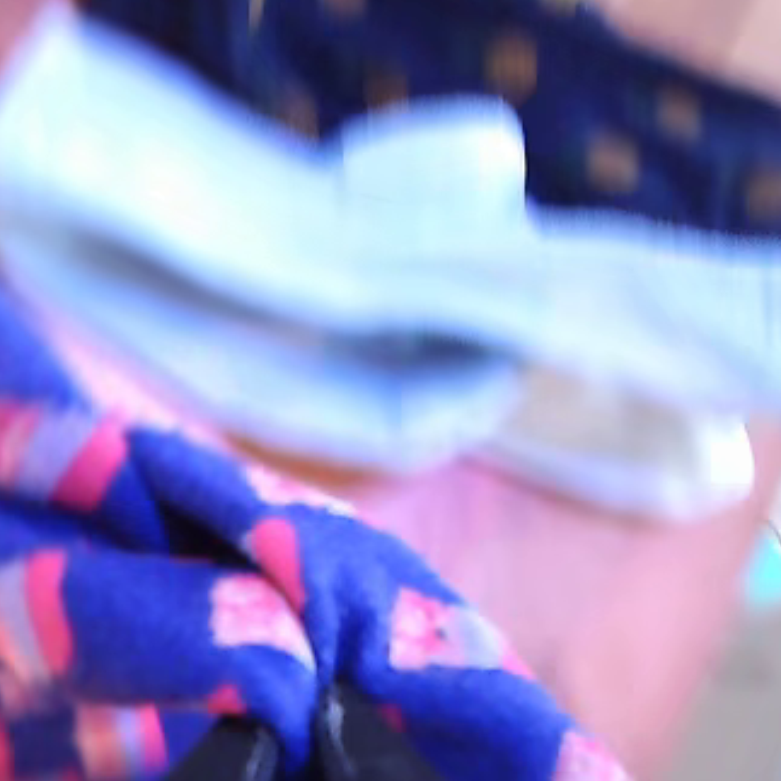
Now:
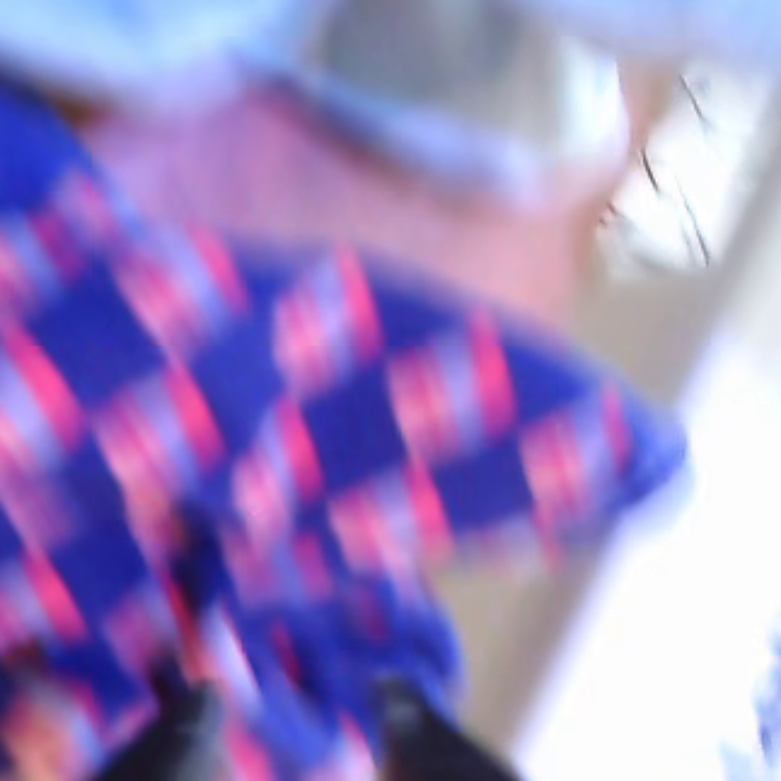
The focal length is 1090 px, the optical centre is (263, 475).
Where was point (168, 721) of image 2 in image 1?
on the gripper
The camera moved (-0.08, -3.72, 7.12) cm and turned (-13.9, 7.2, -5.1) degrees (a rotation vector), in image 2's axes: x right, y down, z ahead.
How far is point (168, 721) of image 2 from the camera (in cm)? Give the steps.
Same point in image 1: it moves with the camera, so can't triangulate
Depth ≈ 11.8 cm
